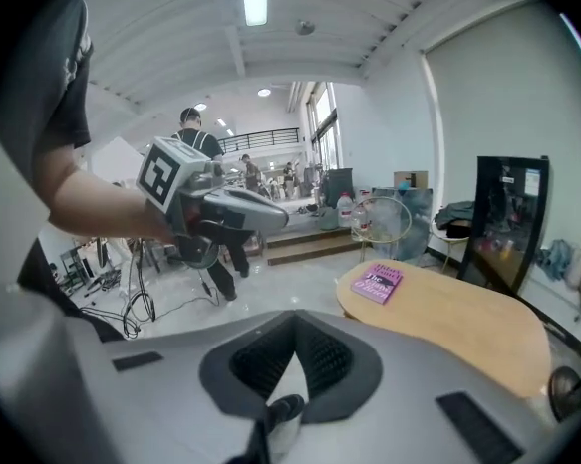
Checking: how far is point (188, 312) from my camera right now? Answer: 3.9 ft
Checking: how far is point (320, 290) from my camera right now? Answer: 4.4 ft
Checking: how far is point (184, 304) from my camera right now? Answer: 4.3 ft
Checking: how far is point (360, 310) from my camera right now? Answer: 1.7 ft
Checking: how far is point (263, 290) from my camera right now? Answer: 4.8 ft
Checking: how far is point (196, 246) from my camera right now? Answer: 0.6 ft
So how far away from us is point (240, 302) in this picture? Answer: 4.3 ft
